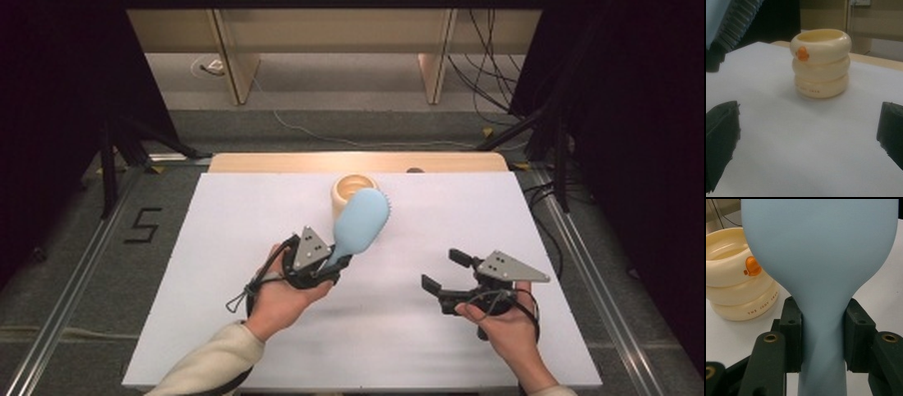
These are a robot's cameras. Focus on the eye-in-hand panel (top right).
i wonder if the cup at pixel 820,63 is wider than 0.05m
Format: JSON Answer: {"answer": true}
Which is at less depth: the cup at pixel 820,63 or the brush at pixel 710,39? Format: JSON Answer: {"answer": "brush"}
How far from the cup at pixel 820,63 is the brush at pixel 710,39? (in meters) Format: JSON Answer: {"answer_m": 0.164}
